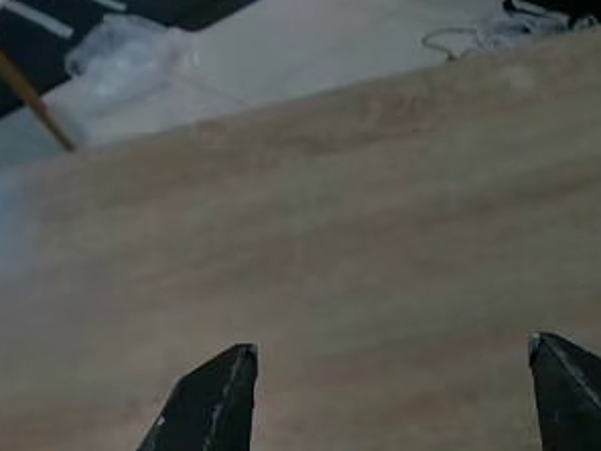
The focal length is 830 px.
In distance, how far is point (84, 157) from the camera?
1.763 ft

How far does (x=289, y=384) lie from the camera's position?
0.35 metres

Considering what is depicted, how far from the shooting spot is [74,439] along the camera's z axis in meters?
0.35

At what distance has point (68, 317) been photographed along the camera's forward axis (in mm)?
419

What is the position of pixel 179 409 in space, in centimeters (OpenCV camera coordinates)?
(-1.3, 2.0, 8.9)

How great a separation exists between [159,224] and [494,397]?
0.22 metres

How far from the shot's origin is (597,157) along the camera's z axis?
417 millimetres

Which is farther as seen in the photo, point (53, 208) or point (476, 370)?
point (53, 208)

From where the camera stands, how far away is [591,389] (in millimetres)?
88

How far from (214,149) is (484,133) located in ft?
0.53

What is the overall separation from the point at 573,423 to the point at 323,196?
360 millimetres

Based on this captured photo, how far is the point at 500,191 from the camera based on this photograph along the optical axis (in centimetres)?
41.4

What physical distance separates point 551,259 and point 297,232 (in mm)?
128

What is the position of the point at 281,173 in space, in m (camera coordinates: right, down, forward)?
(-0.009, -0.028, 0.472)

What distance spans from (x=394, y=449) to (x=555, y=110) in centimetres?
23.4

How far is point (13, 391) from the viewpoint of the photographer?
389mm

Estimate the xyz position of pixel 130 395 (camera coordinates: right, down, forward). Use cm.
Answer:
(-7.4, 7.5, 36.7)

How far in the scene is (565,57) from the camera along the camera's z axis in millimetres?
497

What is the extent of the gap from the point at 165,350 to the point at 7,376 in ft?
0.26

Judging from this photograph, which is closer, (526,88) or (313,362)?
(313,362)

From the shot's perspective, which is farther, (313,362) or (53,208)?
(53,208)
